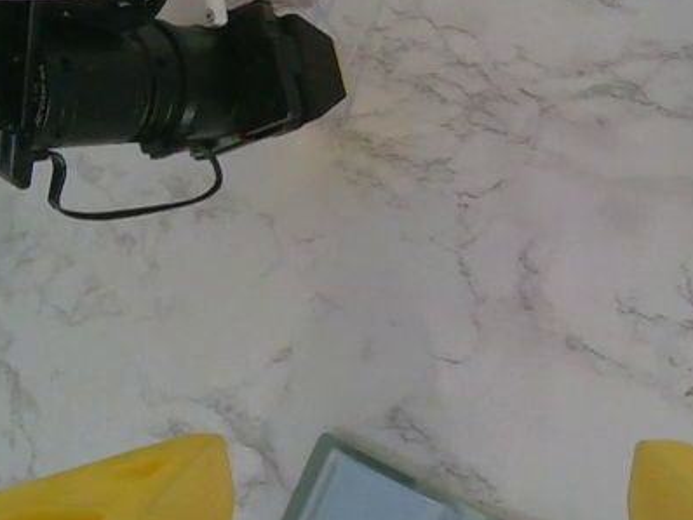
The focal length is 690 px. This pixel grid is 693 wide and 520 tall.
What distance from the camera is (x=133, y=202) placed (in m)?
0.544

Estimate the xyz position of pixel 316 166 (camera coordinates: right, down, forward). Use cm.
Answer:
(-1.9, -6.2, 44.9)

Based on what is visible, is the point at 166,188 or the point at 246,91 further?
the point at 166,188

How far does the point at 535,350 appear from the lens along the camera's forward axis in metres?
0.320

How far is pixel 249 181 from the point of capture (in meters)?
0.479

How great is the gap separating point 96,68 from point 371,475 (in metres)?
0.214

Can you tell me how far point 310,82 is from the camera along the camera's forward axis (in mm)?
370

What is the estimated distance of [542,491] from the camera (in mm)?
295

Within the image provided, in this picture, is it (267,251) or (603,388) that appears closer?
(603,388)

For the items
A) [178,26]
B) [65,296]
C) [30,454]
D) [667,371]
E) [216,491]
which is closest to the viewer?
[216,491]

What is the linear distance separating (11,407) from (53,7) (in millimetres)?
349

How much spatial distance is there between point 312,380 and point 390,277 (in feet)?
0.231

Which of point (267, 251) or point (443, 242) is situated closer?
point (443, 242)

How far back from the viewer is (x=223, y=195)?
488mm

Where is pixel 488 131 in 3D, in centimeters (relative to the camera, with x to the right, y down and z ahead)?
(8.1, -7.4, 38.3)

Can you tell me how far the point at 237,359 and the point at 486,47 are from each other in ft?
0.792

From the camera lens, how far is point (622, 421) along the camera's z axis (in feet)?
0.940

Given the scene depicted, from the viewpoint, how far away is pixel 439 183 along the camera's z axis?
0.389 metres

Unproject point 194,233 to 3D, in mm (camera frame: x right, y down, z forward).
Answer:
(-104, -19, 489)

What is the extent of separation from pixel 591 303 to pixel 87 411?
0.336 m

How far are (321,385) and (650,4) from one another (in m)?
0.278

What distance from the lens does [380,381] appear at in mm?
362

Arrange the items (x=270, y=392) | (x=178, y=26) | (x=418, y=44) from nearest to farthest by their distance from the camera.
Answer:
(x=178, y=26) → (x=270, y=392) → (x=418, y=44)
